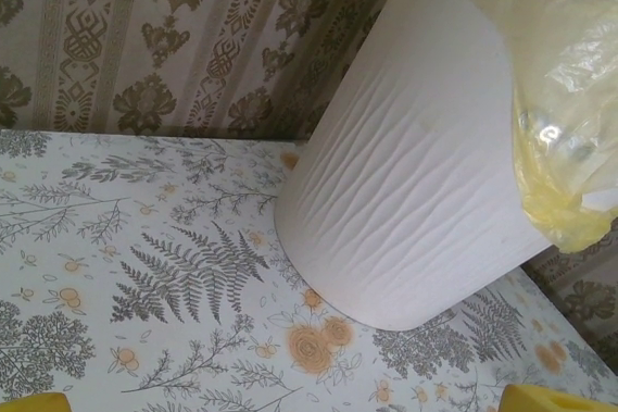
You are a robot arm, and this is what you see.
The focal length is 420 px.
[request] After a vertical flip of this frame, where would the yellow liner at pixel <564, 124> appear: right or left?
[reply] right
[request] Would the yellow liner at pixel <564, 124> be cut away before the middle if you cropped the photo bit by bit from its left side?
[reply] no
